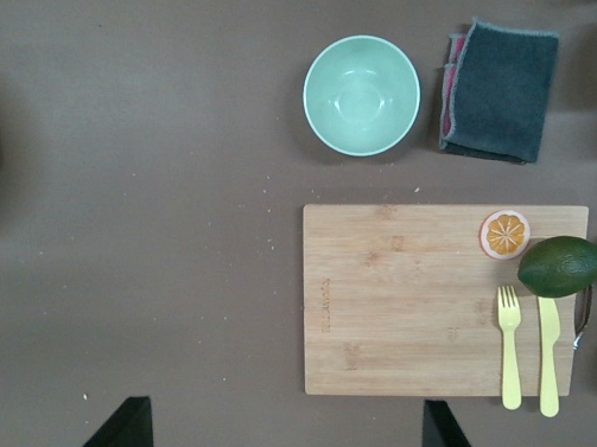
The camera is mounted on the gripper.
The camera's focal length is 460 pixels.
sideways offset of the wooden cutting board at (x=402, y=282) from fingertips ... right 4.3 in
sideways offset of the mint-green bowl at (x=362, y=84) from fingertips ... right 2.3 in
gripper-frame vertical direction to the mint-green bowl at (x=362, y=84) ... up
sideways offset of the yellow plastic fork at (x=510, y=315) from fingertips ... right 9.3 in
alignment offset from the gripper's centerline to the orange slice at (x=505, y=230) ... right 8.8 in and up 1.3 in
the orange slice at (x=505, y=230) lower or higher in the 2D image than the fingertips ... higher
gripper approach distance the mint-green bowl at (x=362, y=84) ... 14.4 in
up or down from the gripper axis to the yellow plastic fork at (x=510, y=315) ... down
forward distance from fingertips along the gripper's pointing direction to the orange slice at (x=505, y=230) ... 14.4 in
